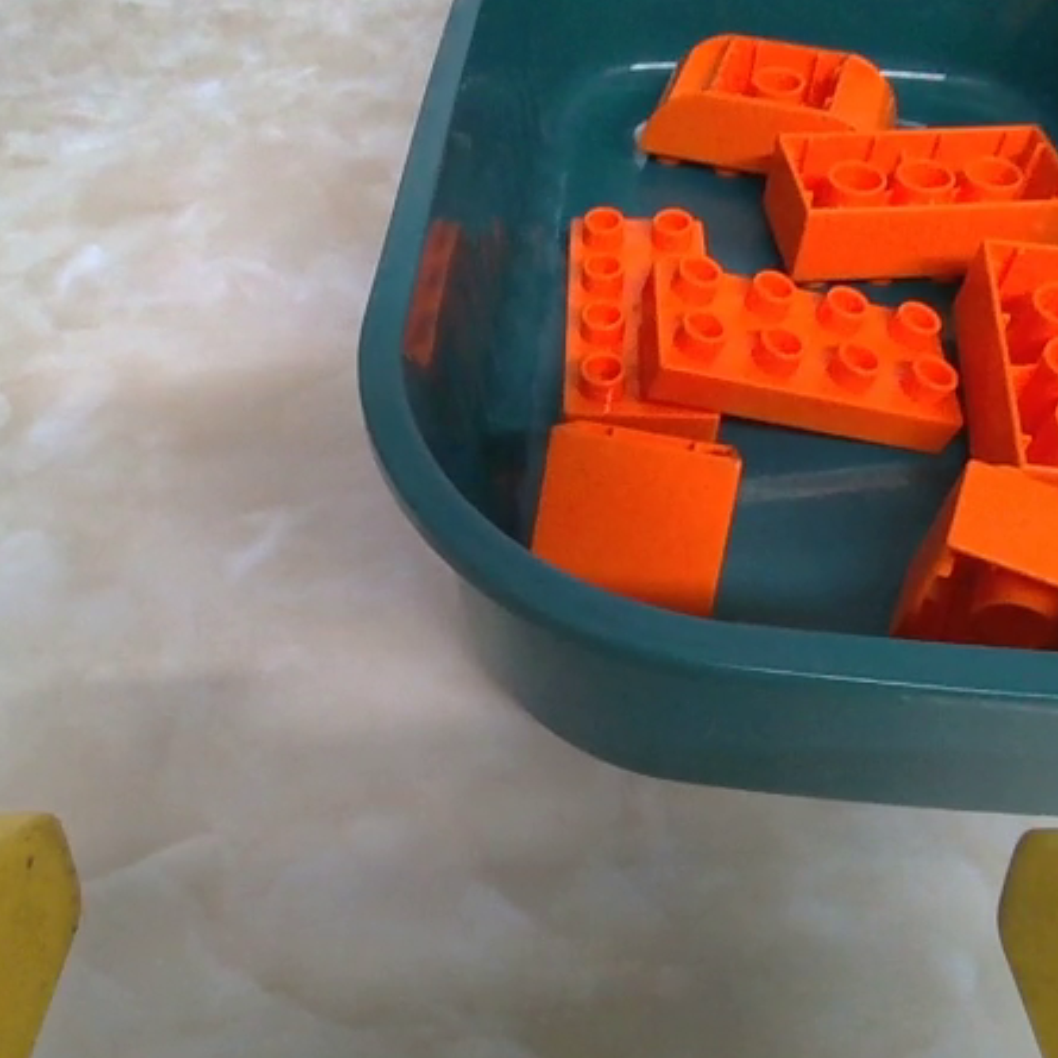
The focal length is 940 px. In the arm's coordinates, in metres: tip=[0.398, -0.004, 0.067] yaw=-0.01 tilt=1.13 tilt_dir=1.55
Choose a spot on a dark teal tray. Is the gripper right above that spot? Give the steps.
Dark teal tray: at (735, 714)
Spot straight below the gripper: (532, 994)
Gap right in the picture ≈ 0.023 m
Gap up in the picture ≈ 0.020 m
Picture right, in the arm's axes = (cos(yaw), sin(yaw)) = (cos(-0.01), sin(-0.01)) = (1.000, -0.010)
Picture up, in the arm's axes = (-sin(yaw), cos(yaw)) = (0.010, 1.000)
Move = gap right × picture right + gap up × picture up = 0.023 × (1.000, -0.010) + 0.020 × (0.010, 1.000) = (0.023, 0.020) m
Goal = tip + move = (0.398, -0.004) + (0.023, 0.020) = (0.421, 0.016) m
Length of the move = √(0.023² + 0.020²) = 0.030 m
Lined up (within 0.02 m)? 0.030 ≥ 0.02, so no
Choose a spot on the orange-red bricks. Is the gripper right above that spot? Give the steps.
Orange-red bricks: at (797, 343)
Spot straight below the gripper: (532, 994)
Gap right in the picture ≈ 0.050 m
Gap up in the picture ≈ 0.110 m
Picture right, in the arm's axes = (cos(yaw), sin(yaw)) = (cos(-0.01), sin(-0.01)) = (1.000, -0.010)
Picture up, in the arm's axes = (-sin(yaw), cos(yaw)) = (0.010, 1.000)
Move = gap right × picture right + gap up × picture up = 0.050 × (1.000, -0.010) + 0.110 × (0.010, 1.000) = (0.051, 0.110) m
Goal = tip + move = (0.398, -0.004) + (0.051, 0.110) = (0.449, 0.106) m
Length of the move = √(0.051² + 0.110²) = 0.121 m
Lined up (within 0.02 m)? 0.121 ≥ 0.02, so no
